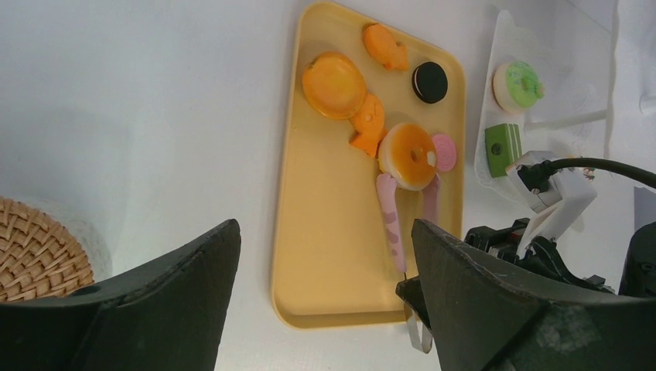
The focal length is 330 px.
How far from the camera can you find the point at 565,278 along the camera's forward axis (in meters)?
0.224

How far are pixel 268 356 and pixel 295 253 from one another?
0.291 feet

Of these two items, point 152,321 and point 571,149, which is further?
point 571,149

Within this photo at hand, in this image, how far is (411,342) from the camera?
1.147 ft

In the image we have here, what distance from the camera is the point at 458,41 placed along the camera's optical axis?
42.2cm

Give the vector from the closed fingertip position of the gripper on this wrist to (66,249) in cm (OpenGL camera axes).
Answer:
(-11.9, -1.1, -0.1)

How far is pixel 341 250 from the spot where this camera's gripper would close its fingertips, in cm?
17.8

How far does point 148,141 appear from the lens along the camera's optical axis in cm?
25.1

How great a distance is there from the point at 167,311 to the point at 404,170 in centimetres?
27.7

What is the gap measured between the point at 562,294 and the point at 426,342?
307 millimetres

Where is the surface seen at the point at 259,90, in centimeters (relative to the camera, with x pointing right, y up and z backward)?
(-6.2, 8.6, -29.5)

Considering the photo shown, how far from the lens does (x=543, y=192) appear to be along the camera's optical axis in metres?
0.225

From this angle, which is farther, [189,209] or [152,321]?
[189,209]

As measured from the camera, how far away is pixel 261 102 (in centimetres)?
29.5

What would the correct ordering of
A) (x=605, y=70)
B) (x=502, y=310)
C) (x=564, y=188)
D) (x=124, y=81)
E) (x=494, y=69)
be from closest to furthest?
(x=502, y=310), (x=564, y=188), (x=124, y=81), (x=494, y=69), (x=605, y=70)

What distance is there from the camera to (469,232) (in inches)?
9.53

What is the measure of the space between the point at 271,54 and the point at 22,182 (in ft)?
0.682

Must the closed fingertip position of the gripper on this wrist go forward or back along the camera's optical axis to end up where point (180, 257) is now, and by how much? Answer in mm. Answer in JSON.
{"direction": "back", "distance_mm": 51}

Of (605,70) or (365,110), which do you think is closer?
(365,110)

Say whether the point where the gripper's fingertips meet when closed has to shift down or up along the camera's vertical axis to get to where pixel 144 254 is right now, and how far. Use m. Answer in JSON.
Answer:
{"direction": "down", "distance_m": 0.033}

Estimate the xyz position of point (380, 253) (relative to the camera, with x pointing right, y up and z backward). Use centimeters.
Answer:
(5.2, -6.8, -34.1)

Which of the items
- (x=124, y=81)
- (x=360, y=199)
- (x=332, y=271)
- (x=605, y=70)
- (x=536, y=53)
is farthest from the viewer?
(x=605, y=70)

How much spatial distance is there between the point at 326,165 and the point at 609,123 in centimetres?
27.0

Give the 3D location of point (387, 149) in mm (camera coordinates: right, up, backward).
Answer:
(57, 37, -329)

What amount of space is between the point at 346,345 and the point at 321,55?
0.276 m

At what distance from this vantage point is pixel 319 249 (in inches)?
12.22

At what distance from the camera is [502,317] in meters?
0.073
